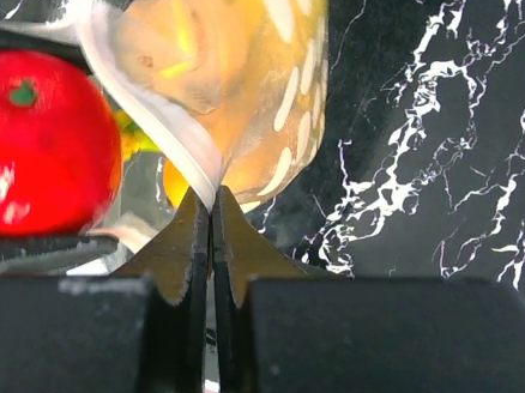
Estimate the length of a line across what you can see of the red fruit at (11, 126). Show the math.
Actual span: about 6.5 cm
Edges: (11, 52), (11, 236)
Span in pixels = 236 - 52 = 184 px
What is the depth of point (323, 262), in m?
0.439
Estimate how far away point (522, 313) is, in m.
0.033
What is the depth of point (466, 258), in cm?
42.8
